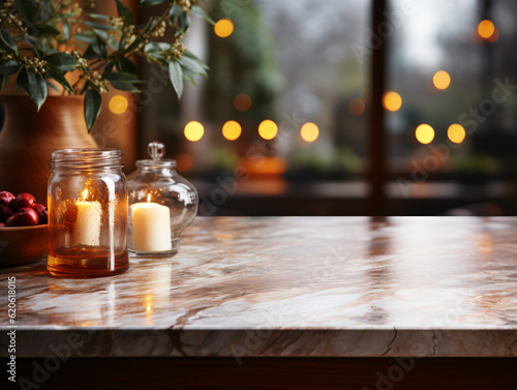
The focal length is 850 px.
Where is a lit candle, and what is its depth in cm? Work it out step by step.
Pixel: (151, 227)
Endpoints: (149, 193), (154, 251)
Size in pixels = √((154 - 149)² + (251 - 193)²) = 58 px
Physical size ≈ 6.8 cm
Distance = focal length × physical size / size in pixels = 850 × 6.8 / 58 = 99.7 cm
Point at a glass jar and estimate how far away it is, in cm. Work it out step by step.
Pixel: (87, 213)
Endpoints: (87, 149), (88, 276)
Size in pixels = √((88 - 87)² + (276 - 149)²) = 127 px
Physical size ≈ 13.7 cm
Distance = focal length × physical size / size in pixels = 850 × 13.7 / 127 = 91.7 cm
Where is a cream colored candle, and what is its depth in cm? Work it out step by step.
Pixel: (87, 222)
Endpoints: (87, 189), (87, 244)
Size in pixels = 244 - 189 = 55 px
Physical size ≈ 5.9 cm
Distance = focal length × physical size / size in pixels = 850 × 5.9 / 55 = 91.2 cm
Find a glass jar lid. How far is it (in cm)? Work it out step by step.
Pixel: (156, 156)
Endpoints: (139, 159), (175, 160)
Size in pixels = √((175 - 139)² + (160 - 159)²) = 36 px
Physical size ≈ 4.4 cm
Distance = focal length × physical size / size in pixels = 850 × 4.4 / 36 = 103.9 cm
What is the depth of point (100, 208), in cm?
91.3
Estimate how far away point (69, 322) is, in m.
0.768
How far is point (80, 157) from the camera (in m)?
0.909
